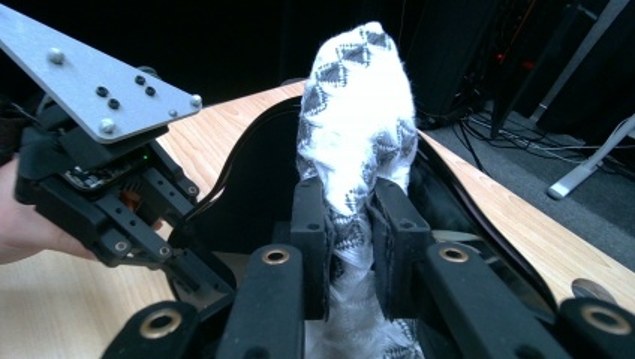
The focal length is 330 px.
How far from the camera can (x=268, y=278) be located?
0.202 ft

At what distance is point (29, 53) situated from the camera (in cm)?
12.7

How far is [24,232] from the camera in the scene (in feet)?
0.60

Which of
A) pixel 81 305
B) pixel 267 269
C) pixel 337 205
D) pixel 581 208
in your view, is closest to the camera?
pixel 267 269

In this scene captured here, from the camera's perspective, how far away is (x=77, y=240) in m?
0.17

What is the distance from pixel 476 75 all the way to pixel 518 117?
520 mm

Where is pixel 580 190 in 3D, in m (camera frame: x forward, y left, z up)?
(1.579, -1.288, -0.055)

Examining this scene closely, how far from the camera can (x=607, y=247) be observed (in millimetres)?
1329

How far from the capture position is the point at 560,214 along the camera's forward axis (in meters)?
1.44

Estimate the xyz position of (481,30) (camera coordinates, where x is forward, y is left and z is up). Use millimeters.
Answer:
(1381, -703, 637)

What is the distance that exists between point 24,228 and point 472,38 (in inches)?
63.96

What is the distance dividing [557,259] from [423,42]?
4.591 ft

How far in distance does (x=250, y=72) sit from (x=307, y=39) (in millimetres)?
324

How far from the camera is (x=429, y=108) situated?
1.70 m

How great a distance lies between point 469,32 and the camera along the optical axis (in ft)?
4.63

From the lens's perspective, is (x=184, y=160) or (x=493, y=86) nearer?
(x=184, y=160)

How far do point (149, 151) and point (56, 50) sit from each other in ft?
0.26

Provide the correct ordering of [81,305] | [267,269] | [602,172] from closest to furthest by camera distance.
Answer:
[267,269] → [81,305] → [602,172]

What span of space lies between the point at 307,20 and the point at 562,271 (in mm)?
1376

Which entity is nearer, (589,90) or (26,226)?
(26,226)

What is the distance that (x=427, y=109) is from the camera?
1703mm

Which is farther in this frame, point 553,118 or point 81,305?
point 553,118

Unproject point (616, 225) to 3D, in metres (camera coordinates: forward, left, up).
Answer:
(1.433, -1.326, -0.202)
